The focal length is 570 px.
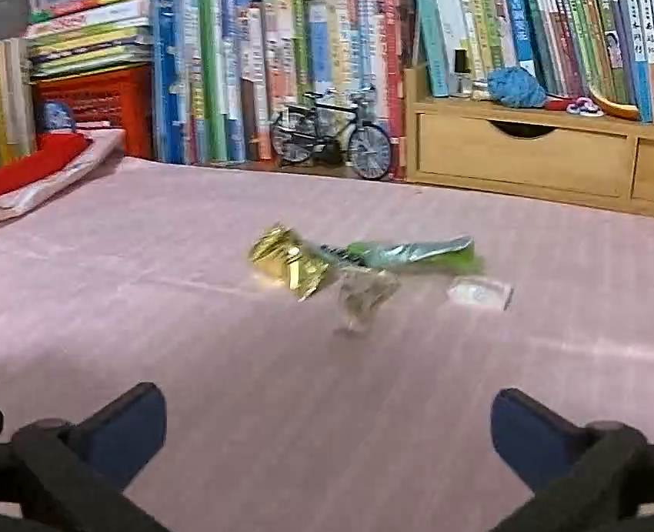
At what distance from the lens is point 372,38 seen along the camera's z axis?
2.097ft

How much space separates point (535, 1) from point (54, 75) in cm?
68.8

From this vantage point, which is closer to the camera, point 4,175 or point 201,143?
point 4,175

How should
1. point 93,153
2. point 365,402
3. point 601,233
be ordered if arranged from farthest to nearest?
1. point 93,153
2. point 601,233
3. point 365,402

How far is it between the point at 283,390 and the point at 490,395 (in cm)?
12.0

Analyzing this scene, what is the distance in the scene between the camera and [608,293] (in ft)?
1.317

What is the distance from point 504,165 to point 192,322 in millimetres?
388

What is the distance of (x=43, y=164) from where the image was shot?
704mm

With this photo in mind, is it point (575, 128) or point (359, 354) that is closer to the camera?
point (359, 354)

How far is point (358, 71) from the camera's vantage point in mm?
667

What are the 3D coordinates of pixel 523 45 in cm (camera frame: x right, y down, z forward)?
(22.7, -25.5, 60.2)

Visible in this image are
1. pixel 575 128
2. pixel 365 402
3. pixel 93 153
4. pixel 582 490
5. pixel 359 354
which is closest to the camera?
pixel 582 490

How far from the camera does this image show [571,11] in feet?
1.846

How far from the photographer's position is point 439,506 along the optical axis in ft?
0.809

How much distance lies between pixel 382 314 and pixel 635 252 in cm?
24.7

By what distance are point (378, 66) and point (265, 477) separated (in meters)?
0.517

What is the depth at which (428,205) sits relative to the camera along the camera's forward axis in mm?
575

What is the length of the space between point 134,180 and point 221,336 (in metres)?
0.404

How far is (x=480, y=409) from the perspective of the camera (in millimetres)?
304

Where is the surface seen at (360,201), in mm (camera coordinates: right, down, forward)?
(35, -68, 598)

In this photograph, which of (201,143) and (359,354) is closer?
(359,354)

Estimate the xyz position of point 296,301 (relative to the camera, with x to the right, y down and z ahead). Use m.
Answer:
(-0.022, 0.026, 0.419)

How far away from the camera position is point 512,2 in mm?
586
